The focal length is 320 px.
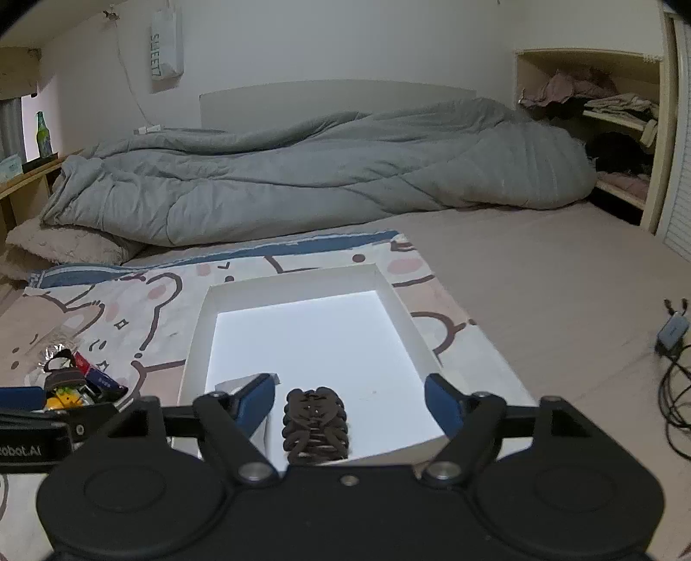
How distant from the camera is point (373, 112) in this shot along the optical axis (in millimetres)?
1135

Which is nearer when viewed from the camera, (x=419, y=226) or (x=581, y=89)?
(x=419, y=226)

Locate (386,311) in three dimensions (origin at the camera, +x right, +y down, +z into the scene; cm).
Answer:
(5.1, 1.8, 48.8)

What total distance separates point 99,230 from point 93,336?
385mm

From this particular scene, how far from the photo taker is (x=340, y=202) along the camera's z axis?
0.79 m

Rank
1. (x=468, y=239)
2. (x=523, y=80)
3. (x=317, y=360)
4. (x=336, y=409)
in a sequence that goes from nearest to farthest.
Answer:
1. (x=336, y=409)
2. (x=317, y=360)
3. (x=468, y=239)
4. (x=523, y=80)

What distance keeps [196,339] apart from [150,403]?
33.6 centimetres

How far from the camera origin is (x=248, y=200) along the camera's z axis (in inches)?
29.59

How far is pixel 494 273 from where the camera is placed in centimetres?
58.8

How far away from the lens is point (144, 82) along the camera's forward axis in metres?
0.88

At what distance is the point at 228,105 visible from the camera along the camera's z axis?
1.03 metres

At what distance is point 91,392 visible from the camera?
295 millimetres

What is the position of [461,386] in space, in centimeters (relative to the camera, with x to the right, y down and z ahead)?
(12.3, 9.8, 33.9)

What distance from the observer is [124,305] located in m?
0.51

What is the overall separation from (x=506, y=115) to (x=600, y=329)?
40.93 inches

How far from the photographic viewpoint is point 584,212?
0.87 meters

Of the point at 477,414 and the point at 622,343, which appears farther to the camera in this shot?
the point at 622,343

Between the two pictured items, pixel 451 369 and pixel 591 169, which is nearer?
pixel 451 369

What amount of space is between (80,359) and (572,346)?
28.30 inches

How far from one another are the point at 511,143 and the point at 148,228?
1.14 metres

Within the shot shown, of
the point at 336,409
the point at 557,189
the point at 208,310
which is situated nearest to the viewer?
the point at 336,409

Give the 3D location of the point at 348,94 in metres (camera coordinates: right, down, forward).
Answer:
(-0.016, -0.822, 1.101)

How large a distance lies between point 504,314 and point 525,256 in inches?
9.75
